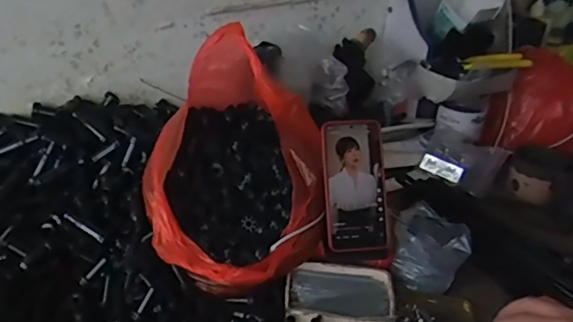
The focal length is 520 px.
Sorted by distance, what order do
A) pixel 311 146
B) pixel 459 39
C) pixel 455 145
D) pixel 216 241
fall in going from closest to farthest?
pixel 216 241, pixel 311 146, pixel 455 145, pixel 459 39

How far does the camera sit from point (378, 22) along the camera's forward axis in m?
1.05

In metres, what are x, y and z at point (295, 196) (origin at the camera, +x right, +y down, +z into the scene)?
(0.011, 0.043, 0.634)

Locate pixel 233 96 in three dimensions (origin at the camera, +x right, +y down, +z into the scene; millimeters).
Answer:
(-76, -93, 750)

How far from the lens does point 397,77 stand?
3.193 feet

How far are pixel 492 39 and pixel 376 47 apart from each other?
0.26 metres

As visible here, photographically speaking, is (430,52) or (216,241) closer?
(216,241)

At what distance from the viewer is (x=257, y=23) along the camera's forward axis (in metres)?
0.91

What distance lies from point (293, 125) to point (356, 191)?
4.68 inches

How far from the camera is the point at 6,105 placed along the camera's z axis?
2.569ft

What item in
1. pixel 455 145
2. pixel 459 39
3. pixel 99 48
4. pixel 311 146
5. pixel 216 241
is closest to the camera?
pixel 216 241

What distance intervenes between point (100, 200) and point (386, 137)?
20.80 inches

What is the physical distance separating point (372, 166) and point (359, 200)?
1.89 inches

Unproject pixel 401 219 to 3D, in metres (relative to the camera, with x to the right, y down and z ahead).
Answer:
(0.159, 0.080, 0.717)

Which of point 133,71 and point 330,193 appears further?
point 133,71

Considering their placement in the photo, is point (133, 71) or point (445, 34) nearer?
point (133, 71)

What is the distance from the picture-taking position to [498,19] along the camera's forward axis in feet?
3.41

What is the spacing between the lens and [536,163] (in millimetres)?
871

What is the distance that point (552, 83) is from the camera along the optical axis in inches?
39.52

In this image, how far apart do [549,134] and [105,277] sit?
87.3 cm

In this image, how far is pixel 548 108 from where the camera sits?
98.9cm

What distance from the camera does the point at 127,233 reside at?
25.10 inches

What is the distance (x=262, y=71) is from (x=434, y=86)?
421 mm
